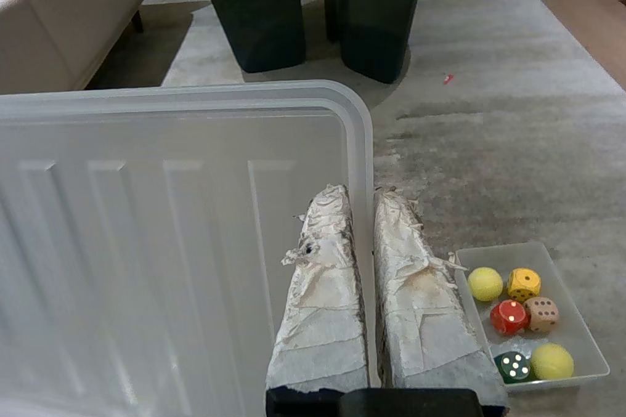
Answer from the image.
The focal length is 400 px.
A gripper closing on the yellow die at x=524, y=285 needs an opening of about 6.1 cm.
The real width of the red die at x=507, y=315 is roughly 6.5 cm.
Out of the grey rug at x=524, y=148 and the yellow die at x=524, y=285, the one further from the camera is the grey rug.
